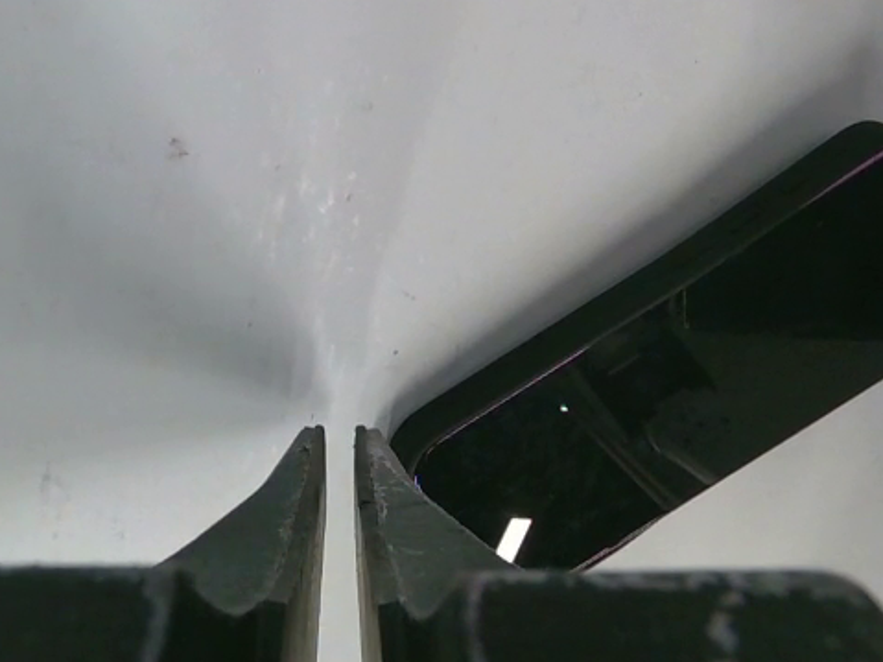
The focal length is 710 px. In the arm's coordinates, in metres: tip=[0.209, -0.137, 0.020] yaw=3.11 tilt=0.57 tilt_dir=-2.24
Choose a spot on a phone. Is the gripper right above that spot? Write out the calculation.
Phone: at (793, 301)
Where the gripper would land: (320, 419)
Offset right in the image ~ 0.120 m
Offset up in the image ~ 0.016 m
Image right, in the arm's axes = (cos(yaw), sin(yaw)) = (cos(3.11), sin(3.11)) = (-1.000, 0.032)
Image up, in the arm's axes = (-sin(yaw), cos(yaw)) = (-0.032, -1.000)
Move = offset right * image right + offset up * image up = 0.120 * (-1.000, 0.032) + 0.016 * (-0.032, -1.000) = (-0.121, -0.012) m
Target = tip + move = (0.209, -0.137) + (-0.121, -0.012) = (0.088, -0.149) m
Length of the move = sqrt((-0.121)**2 + (-0.012)**2) = 0.122 m
Lined up (within 0.02 m)? 0.122 >= 0.02, so no
